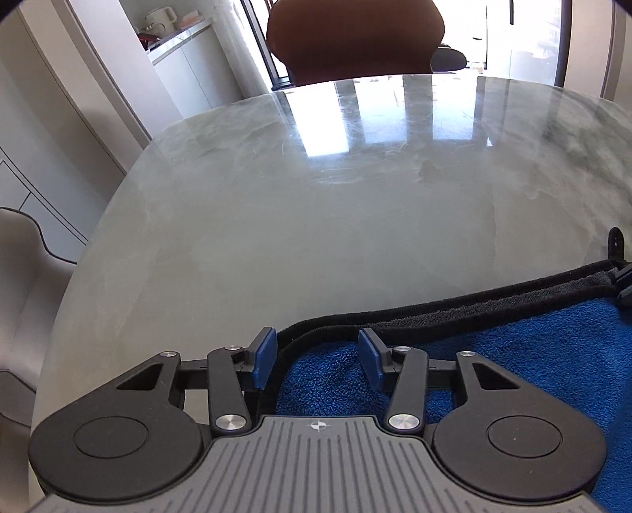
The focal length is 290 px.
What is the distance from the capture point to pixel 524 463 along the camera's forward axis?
4.0 centimetres

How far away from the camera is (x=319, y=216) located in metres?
0.235

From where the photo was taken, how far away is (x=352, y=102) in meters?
0.329

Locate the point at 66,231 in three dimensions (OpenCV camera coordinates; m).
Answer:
(-0.926, -0.126, 0.812)

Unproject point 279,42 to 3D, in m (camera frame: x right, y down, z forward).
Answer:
(-0.091, -0.563, 0.591)

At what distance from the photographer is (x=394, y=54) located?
57.7cm

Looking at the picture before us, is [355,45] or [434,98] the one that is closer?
[434,98]

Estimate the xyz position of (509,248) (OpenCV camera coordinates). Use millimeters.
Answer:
(137, -12, 178)

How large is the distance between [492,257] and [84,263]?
17.36 inches

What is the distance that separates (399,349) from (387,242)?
117mm

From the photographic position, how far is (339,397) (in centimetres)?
14.6

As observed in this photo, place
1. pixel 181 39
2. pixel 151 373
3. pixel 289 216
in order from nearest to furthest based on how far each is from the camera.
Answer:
pixel 151 373, pixel 289 216, pixel 181 39

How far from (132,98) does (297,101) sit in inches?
35.23

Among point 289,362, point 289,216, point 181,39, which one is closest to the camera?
point 289,362

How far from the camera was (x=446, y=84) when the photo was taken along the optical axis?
1.030 ft

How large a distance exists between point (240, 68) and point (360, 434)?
2.265m

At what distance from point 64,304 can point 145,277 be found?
16.1cm

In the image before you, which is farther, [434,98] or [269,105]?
[269,105]

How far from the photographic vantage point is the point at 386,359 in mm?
97

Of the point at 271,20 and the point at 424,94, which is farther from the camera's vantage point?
the point at 271,20

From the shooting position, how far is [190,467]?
0.151 ft

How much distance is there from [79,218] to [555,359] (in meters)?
1.307

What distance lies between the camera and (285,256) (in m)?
0.222
